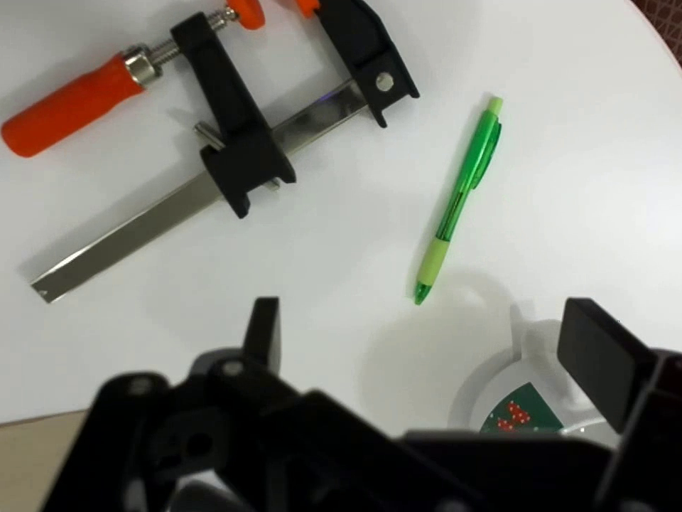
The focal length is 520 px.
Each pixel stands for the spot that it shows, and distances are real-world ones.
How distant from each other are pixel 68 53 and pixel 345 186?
0.166 m

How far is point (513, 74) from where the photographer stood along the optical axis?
0.967 ft

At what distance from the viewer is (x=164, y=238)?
1.040 ft

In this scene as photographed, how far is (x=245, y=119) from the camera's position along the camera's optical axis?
0.279 meters

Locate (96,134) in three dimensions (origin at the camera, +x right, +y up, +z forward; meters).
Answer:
(-0.138, 0.069, 0.288)

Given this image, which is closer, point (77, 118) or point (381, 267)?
point (77, 118)

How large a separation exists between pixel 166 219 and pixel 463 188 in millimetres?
175

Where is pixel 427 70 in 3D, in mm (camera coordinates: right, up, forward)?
(47, 102, 290)

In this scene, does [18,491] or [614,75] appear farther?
[18,491]

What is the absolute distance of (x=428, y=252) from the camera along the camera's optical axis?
1.074ft

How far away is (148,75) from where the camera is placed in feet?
0.868

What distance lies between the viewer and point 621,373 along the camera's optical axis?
0.132 metres

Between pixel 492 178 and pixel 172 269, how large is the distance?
206 mm

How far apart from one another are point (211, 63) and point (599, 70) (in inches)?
8.39

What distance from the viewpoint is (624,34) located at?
29.0cm

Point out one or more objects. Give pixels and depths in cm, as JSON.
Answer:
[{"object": "cup", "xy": [521, 411], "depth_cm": 31.9}, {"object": "table", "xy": [594, 213], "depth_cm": 33.6}, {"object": "clamp", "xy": [246, 153], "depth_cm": 28.2}]

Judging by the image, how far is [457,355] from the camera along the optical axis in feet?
1.224

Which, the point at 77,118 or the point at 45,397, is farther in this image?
the point at 45,397
